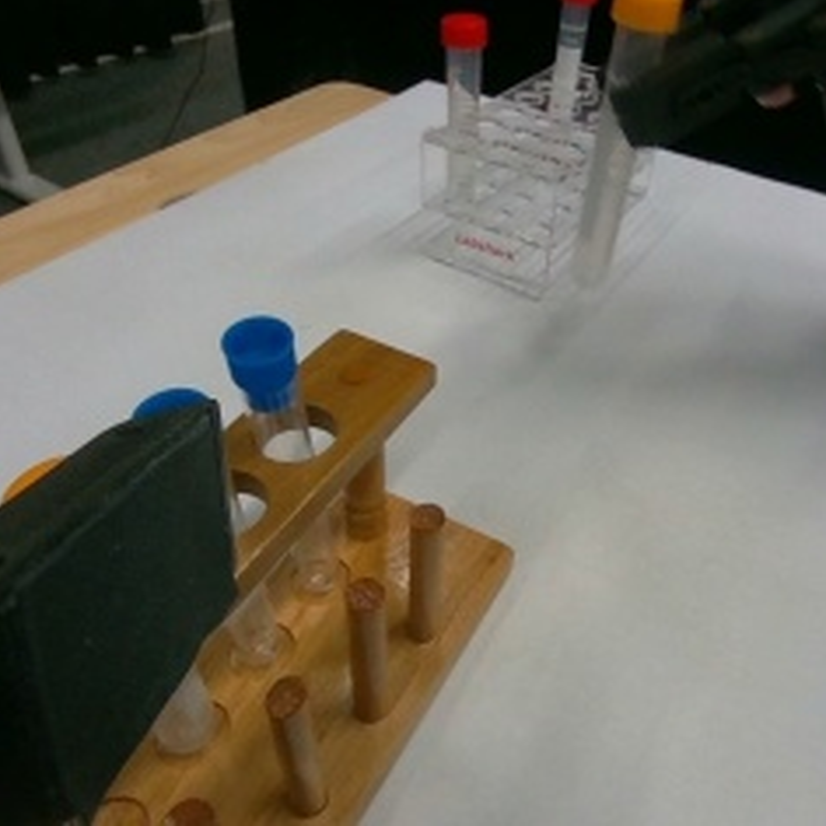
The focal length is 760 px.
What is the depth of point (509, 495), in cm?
30.9
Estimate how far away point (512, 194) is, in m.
0.397
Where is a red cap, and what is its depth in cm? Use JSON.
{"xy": [467, 29], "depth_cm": 35.9}
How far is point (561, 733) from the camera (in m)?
0.237
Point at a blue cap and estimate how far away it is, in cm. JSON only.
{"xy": [260, 337], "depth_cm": 17.7}
